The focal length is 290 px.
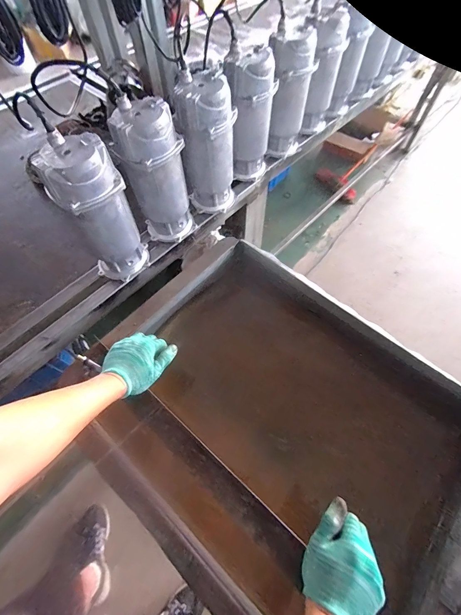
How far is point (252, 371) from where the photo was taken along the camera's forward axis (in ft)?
2.728

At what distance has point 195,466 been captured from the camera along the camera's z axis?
21.10 inches

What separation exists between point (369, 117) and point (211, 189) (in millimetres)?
2170

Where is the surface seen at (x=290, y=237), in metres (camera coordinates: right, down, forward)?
(0.345, -0.400, 1.668)

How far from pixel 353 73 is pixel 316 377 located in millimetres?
1021

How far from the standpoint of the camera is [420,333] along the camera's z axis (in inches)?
66.45

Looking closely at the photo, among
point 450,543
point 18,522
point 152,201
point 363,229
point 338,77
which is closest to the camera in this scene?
point 450,543

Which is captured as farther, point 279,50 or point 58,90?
point 58,90

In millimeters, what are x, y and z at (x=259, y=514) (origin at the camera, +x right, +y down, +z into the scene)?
(49, 350, 493)

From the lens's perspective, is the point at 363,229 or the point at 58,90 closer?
the point at 58,90

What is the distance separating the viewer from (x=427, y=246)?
178.0 centimetres

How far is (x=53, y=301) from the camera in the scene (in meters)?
0.707

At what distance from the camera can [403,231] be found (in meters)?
1.883

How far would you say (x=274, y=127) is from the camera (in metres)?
0.882

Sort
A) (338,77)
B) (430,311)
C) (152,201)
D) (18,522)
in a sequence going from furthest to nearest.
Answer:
(430,311) > (18,522) > (338,77) > (152,201)

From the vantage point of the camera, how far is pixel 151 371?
0.540 metres

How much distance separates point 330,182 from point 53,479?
256.8cm

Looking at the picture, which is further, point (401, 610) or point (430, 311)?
point (430, 311)

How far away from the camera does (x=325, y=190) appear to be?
7.392 ft

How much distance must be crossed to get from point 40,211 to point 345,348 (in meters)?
0.954

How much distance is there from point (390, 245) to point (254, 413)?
1555 mm

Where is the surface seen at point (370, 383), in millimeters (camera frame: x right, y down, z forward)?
(359, 194, 749)

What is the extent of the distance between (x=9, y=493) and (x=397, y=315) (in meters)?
1.871
